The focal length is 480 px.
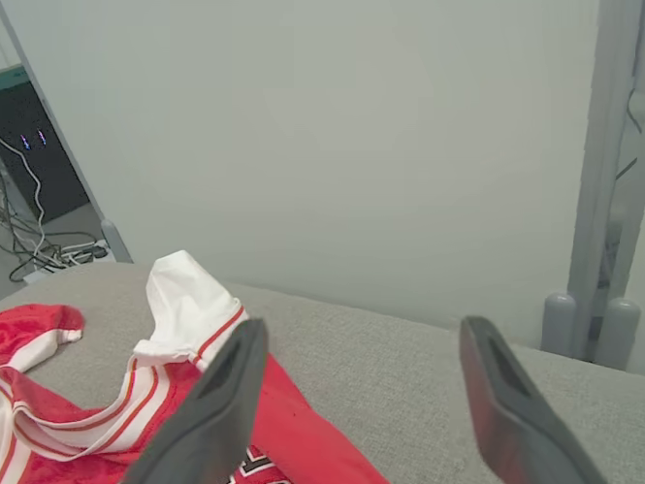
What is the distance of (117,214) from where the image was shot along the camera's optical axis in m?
1.040

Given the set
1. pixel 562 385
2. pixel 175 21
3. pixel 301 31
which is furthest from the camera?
pixel 175 21

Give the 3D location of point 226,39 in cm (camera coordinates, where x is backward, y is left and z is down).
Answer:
(-62.8, 12.2, -26.0)

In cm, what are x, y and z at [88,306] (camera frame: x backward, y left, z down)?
(-51.9, 24.4, 6.8)

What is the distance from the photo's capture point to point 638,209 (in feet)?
1.558

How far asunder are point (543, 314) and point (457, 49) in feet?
1.127

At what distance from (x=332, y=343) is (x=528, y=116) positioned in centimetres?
30.3

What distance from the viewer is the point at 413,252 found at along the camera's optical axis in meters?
0.661

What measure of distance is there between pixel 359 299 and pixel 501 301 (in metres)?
0.231

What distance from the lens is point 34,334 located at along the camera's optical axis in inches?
17.88

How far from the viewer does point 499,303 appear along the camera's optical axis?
630 millimetres

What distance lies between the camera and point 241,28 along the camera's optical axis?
0.607 metres

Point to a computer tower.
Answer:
(27, 150)

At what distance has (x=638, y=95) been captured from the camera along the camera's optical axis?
16.65 inches

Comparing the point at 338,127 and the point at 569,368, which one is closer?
the point at 569,368

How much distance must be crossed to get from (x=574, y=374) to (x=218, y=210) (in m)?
0.643

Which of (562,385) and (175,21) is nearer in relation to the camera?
(562,385)

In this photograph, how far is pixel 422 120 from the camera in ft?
1.787
